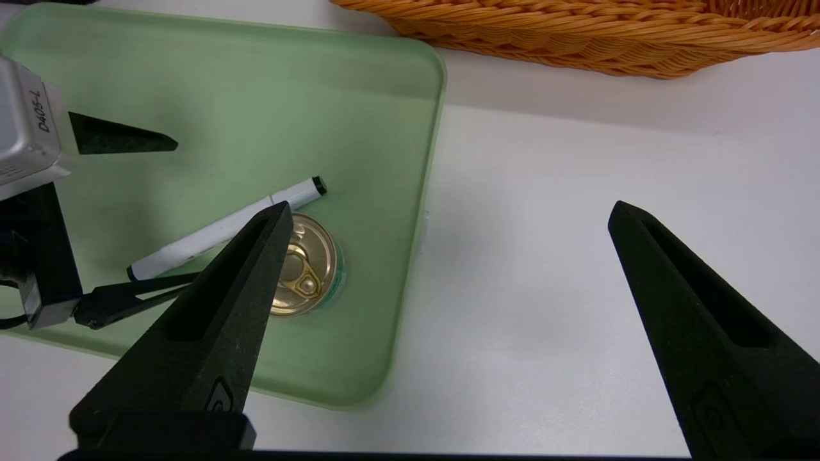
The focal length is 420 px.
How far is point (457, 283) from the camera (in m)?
0.284
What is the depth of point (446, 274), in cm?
28.6
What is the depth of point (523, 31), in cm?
27.0
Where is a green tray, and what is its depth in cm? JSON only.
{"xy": [289, 104], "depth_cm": 32.4}
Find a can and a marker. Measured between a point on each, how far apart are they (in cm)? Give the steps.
Can: pixel (314, 274), depth ≈ 25.8 cm
Marker: pixel (218, 232), depth ≈ 29.2 cm
Difference in the image plane ≈ 8.1 cm
Depth difference = 29.2 - 25.8 = 3.4 cm
Straight-line distance = √(difference in the image plane² + depth difference²) = √(8.1² + 3.4²) = 8.8 cm
